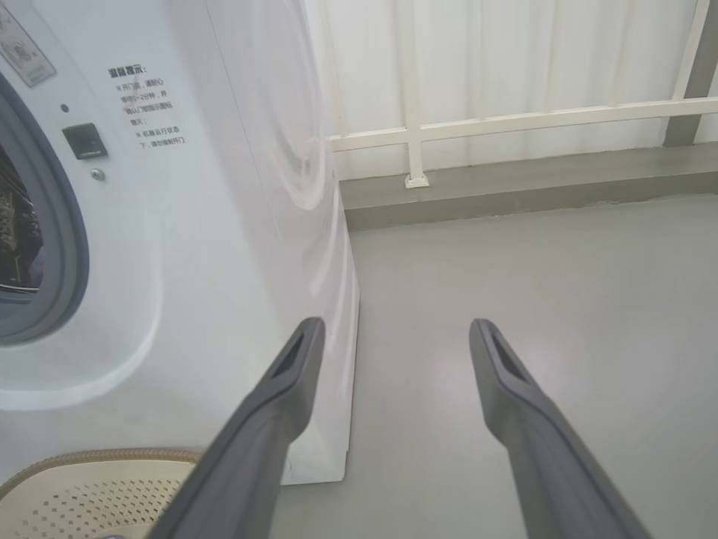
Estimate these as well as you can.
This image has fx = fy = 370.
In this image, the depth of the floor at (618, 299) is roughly 701 mm.
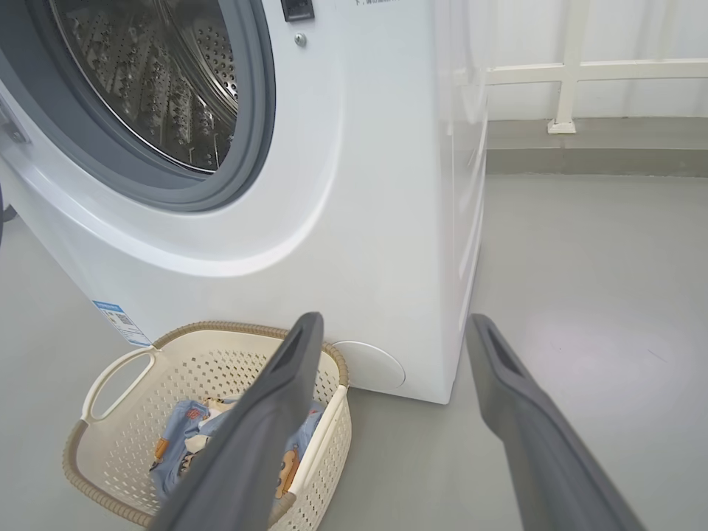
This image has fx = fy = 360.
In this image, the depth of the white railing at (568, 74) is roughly 954 mm.
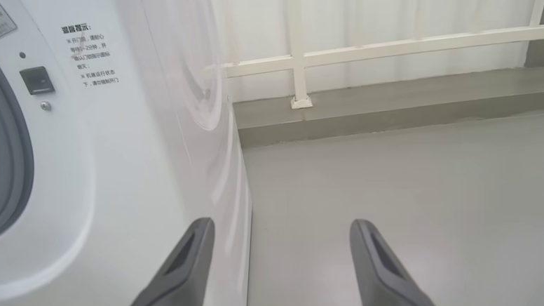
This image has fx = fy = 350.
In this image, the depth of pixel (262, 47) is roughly 1250 mm.
